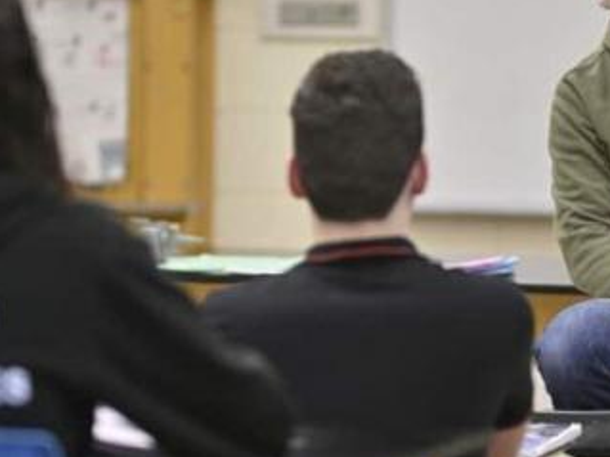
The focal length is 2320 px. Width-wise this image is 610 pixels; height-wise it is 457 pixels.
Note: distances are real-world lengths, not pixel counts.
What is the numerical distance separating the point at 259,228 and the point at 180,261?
1.39 m

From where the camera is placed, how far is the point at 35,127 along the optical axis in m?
2.34

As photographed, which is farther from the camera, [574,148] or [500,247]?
[500,247]

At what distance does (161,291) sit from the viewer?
2.26 metres

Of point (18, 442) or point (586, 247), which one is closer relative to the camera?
point (18, 442)

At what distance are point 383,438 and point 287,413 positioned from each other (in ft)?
0.74

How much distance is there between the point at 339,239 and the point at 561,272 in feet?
6.24

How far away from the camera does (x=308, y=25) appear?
5933 millimetres

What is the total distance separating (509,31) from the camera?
5778mm

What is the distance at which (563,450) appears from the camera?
340cm

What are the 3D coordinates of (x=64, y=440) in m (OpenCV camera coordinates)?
(-0.24, 0.21, 2.28)

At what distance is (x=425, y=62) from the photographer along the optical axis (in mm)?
5826

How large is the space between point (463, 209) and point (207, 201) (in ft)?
2.26

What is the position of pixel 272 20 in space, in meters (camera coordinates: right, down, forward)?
(-0.08, -0.54, 5.96)

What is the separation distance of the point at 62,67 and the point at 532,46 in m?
1.23

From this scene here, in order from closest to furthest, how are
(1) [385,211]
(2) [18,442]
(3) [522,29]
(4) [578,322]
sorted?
(2) [18,442], (1) [385,211], (4) [578,322], (3) [522,29]

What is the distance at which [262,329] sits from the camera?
8.94ft

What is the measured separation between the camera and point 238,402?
87.6 inches

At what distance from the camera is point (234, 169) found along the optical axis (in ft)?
19.9

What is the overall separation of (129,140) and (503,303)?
3364 millimetres

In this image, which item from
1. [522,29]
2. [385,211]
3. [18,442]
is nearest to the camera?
[18,442]

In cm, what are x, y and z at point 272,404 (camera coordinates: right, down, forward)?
(-3, 17, 223)
